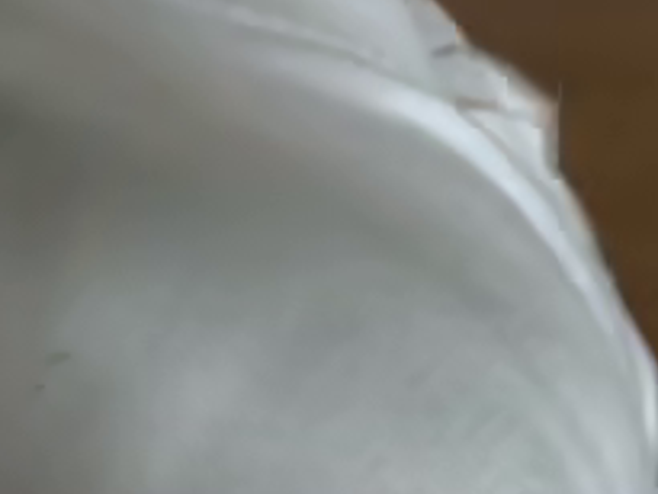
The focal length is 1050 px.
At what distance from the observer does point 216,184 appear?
0.20 meters

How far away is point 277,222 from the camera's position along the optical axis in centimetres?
19.2

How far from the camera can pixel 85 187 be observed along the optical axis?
0.20m

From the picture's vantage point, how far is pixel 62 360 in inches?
7.19

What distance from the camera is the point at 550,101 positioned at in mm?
312

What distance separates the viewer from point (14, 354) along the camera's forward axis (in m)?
0.18

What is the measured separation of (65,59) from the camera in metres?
0.23

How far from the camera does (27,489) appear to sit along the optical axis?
170 millimetres
